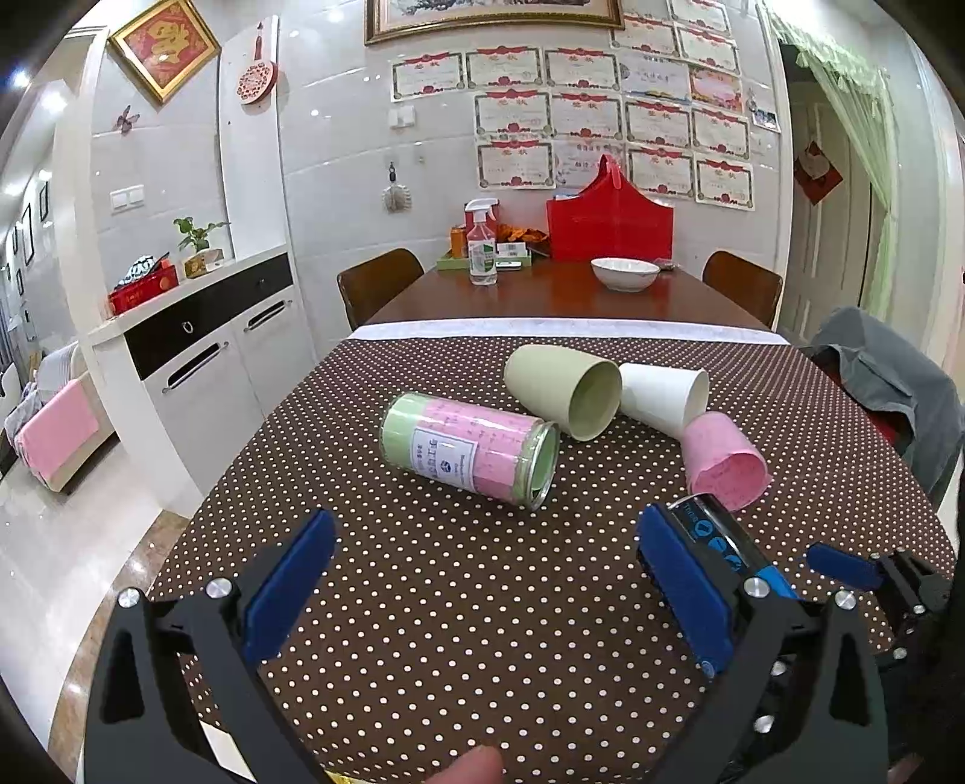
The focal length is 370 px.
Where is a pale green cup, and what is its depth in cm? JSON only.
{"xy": [571, 388], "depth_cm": 31.2}
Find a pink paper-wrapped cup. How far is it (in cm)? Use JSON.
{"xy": [722, 464], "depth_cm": 23.7}
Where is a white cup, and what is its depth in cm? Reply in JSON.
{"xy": [664, 398], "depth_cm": 31.5}
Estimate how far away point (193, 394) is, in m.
0.917
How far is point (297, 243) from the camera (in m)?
1.379
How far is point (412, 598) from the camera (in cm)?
22.0
